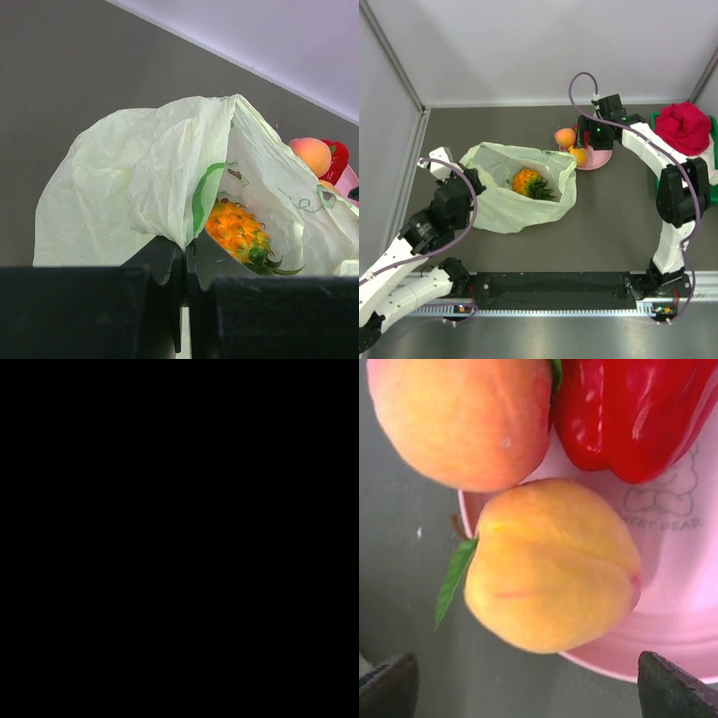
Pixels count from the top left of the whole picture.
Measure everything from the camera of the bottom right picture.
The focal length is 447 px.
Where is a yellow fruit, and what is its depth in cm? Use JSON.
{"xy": [553, 566], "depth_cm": 17.1}
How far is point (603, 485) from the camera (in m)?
0.228
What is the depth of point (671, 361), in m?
0.142
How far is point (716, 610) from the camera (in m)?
0.224
